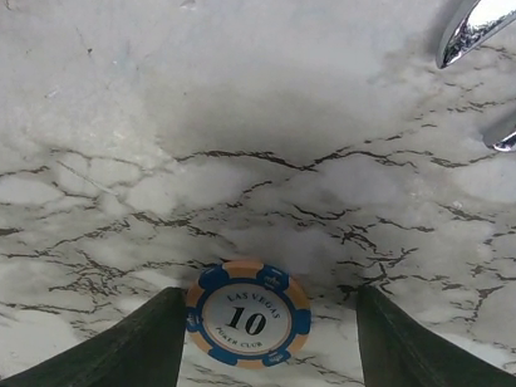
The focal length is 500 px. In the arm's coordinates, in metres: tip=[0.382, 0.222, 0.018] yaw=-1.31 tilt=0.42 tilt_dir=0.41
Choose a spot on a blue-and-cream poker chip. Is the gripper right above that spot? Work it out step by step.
Blue-and-cream poker chip: pixel (250, 317)
Spot straight below the gripper: (271, 295)
Error right in the picture ~ -0.006 m
Error up in the picture ~ -0.009 m
Picture right, in the arm's axes = (cos(yaw), sin(yaw)) = (cos(-1.31), sin(-1.31)) = (0.258, -0.966)
Picture up, in the arm's axes = (-sin(yaw), cos(yaw)) = (0.966, 0.258)
Move = error right * picture right + error up * picture up = -0.006 * (0.258, -0.966) + (-0.009) * (0.966, 0.258) = (-0.010, 0.003) m
Goal = tip + move = (0.382, 0.222) + (-0.010, 0.003) = (0.372, 0.225) m
Distance to move = sqrt((-0.010)**2 + 0.003**2) = 0.010 m
Lined up (within 0.02 m)? 0.010 < 0.02, so yes
